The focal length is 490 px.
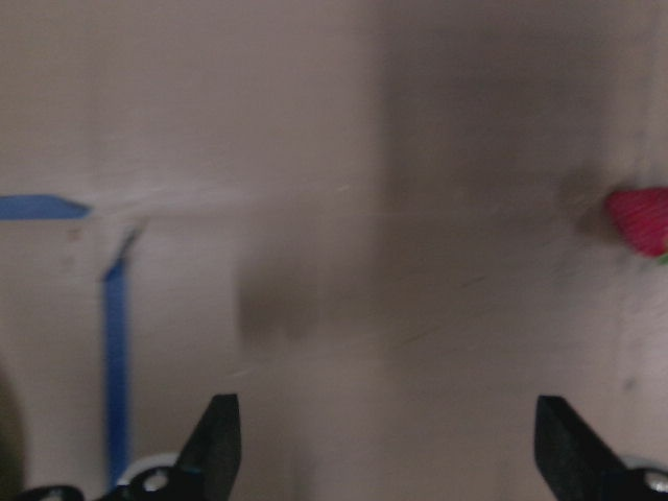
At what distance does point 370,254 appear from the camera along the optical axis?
202 millimetres

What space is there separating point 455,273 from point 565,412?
88mm

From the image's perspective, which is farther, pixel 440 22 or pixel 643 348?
pixel 643 348

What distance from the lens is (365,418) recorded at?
211mm

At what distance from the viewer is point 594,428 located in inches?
8.96

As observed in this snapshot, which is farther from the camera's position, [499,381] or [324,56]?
[499,381]

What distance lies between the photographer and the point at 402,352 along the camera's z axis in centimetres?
20.9

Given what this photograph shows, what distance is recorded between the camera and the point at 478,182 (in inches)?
8.01

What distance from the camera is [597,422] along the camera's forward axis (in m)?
0.228

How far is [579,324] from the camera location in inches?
8.59

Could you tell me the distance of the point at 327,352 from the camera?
0.672 feet

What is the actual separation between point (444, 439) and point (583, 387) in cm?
6.9

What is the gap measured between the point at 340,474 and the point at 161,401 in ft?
0.273

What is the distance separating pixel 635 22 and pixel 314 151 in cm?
14.4

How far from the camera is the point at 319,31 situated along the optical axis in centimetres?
18.5

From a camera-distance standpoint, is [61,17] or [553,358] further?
[553,358]

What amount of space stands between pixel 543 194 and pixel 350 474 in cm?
14.7

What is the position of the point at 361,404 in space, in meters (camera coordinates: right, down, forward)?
(0.008, 0.067, 0.210)

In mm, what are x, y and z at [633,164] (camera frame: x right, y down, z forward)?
(125, -37, 210)

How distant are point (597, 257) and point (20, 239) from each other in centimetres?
23.5

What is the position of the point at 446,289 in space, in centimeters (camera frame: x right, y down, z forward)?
(4.4, 1.7, 20.7)
